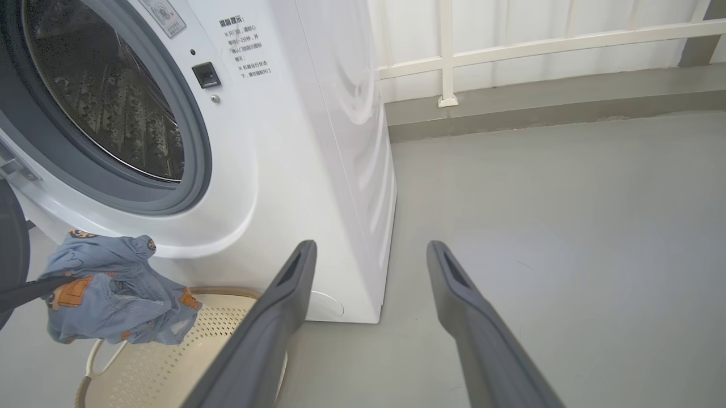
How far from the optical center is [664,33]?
2.639ft

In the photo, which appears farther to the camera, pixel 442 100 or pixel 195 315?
pixel 442 100

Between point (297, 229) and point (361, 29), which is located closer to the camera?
point (297, 229)

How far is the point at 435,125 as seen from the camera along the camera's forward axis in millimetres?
970

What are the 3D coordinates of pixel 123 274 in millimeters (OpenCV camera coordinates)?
(-296, 88, 334)

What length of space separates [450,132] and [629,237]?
0.595 m

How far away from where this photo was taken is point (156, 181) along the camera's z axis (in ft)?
1.456

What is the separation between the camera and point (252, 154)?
0.300 metres

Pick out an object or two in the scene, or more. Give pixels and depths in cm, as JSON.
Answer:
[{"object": "white railing", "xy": [509, 49], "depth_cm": 89.1}]

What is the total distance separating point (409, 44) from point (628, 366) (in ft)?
3.241

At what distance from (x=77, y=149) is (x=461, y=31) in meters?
1.044

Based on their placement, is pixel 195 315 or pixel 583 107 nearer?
pixel 195 315

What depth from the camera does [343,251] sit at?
36.9 centimetres

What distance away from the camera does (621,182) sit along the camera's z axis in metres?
0.646

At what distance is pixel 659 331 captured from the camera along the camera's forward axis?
38.6 centimetres

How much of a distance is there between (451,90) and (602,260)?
2.294 ft

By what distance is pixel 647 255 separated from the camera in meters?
0.484

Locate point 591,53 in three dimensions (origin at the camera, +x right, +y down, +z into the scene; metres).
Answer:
(0.804, -0.529, 0.937)
